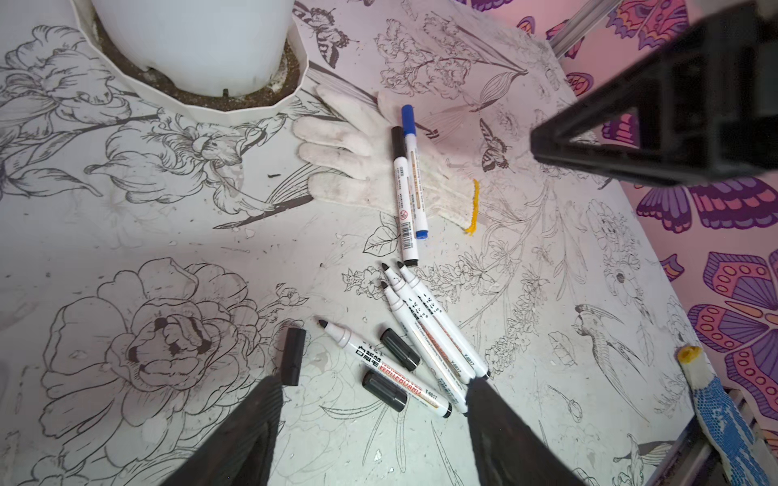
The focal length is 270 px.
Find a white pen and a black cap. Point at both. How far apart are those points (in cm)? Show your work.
White pen: pixel (347, 338), depth ≈ 20.3 cm
Black cap: pixel (377, 383), depth ≈ 20.2 cm
Gap in the image plane ≈ 3.8 cm
Depth gap = 20.3 − 20.2 = 0.1 cm
Total distance = √(gap in the image plane² + depth gap²) = √(3.8² + 0.1²) = 3.8 cm
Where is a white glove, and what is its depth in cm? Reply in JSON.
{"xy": [366, 160], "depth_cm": 27.0}
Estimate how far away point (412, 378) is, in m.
0.21
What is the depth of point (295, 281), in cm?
21.2
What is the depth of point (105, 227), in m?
0.17
